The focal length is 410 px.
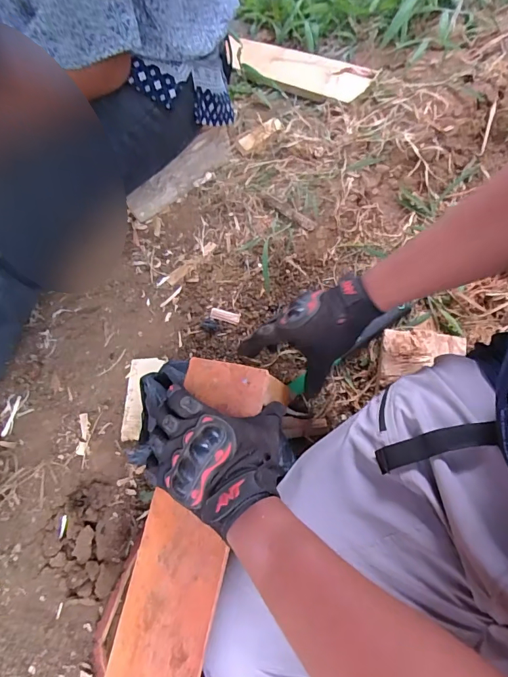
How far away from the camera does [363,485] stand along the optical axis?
411 mm

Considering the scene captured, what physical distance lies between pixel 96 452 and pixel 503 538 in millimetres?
534

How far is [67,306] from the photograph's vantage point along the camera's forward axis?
749mm

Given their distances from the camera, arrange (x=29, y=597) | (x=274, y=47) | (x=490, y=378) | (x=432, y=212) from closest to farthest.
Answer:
1. (x=490, y=378)
2. (x=29, y=597)
3. (x=432, y=212)
4. (x=274, y=47)

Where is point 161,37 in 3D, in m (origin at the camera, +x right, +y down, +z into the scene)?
(-0.131, -0.429, 0.586)

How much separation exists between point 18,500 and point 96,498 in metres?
0.11

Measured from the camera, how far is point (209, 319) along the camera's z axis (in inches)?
26.92

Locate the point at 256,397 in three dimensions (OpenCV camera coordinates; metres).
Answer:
(0.003, 0.065, 0.450)

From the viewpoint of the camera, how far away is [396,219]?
703mm

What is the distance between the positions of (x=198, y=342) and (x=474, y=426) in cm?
42.2

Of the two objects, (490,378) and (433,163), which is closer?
(490,378)

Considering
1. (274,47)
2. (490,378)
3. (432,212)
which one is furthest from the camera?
(274,47)

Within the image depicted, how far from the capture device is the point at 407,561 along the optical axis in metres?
0.38

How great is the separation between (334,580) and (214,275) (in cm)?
53.2

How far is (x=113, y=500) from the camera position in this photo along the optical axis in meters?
0.61

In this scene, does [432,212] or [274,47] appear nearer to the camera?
[432,212]

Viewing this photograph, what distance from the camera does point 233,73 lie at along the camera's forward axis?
0.96 m

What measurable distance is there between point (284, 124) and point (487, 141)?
0.37m

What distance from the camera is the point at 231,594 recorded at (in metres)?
0.42

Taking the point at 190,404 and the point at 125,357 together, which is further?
the point at 125,357

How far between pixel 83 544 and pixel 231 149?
29.52 inches

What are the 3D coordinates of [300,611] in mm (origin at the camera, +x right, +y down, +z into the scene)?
(31, 180, 272)

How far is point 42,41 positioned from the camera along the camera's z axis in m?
0.47
